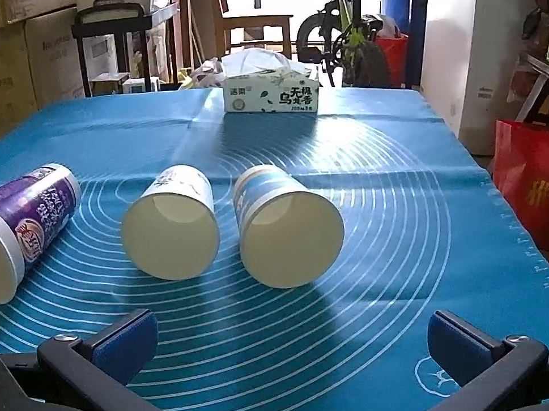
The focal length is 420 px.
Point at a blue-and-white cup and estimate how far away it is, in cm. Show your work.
Location: (286, 224)
Opposite edges: (238, 232), (341, 216)
Apparent size = √((341 − 238)² + (232 − 216)²) = 104 px
Real size ≈ 6.8 cm
Distance from the camera = focal length × real size / apparent size = 420 × 6.8 / 104 = 27.5 cm
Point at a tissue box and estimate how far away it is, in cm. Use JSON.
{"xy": [272, 85], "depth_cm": 56.1}
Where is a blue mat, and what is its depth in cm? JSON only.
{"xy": [357, 136], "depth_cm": 51.4}
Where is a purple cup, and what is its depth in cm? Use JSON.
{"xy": [12, 230], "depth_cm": 24.8}
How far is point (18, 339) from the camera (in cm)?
23.2
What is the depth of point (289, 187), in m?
0.271
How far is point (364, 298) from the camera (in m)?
0.279
